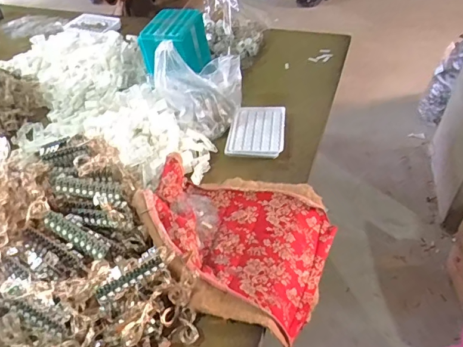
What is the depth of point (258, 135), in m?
0.76
